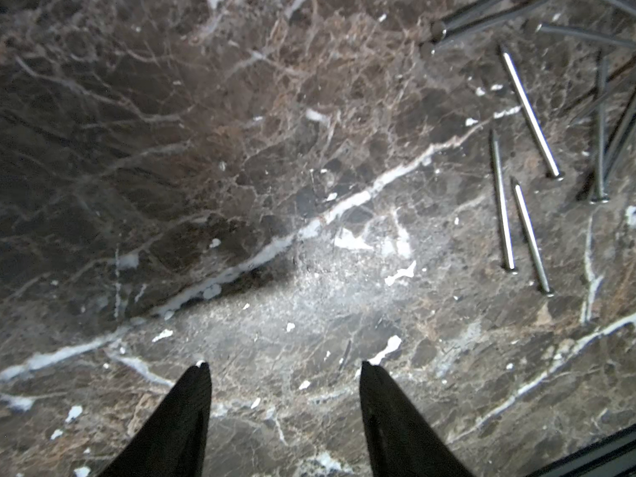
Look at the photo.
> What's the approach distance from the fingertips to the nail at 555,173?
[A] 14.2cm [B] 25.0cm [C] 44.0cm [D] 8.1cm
[D]
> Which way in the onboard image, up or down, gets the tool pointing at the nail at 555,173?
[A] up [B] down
[A]
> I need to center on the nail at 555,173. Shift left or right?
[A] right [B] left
[A]
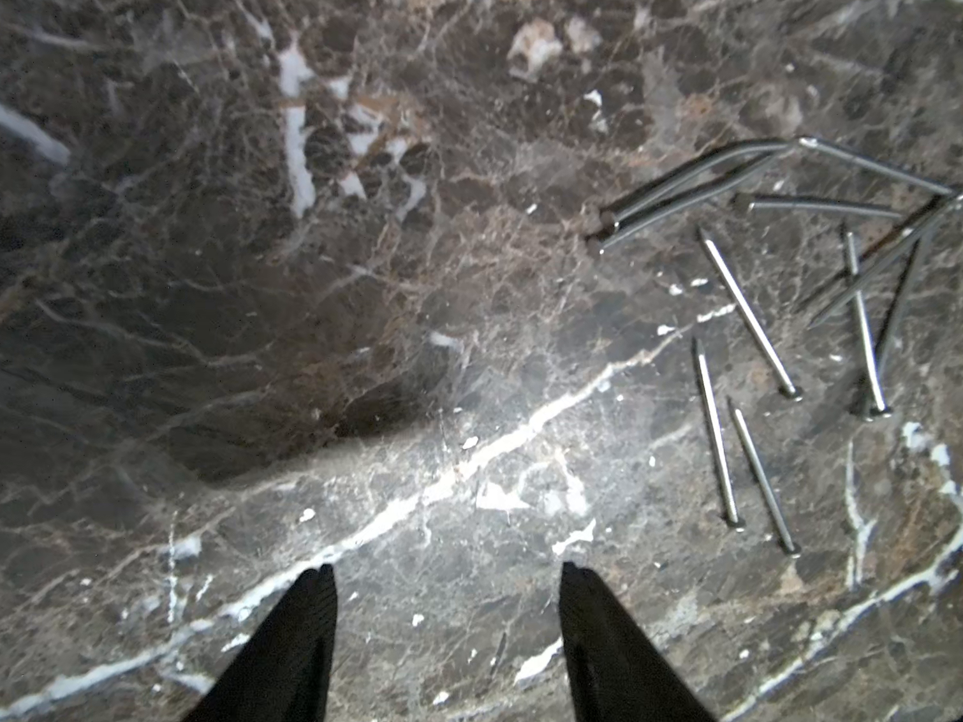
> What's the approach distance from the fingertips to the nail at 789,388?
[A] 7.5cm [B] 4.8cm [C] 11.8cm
[A]
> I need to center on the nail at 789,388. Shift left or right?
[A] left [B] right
[B]
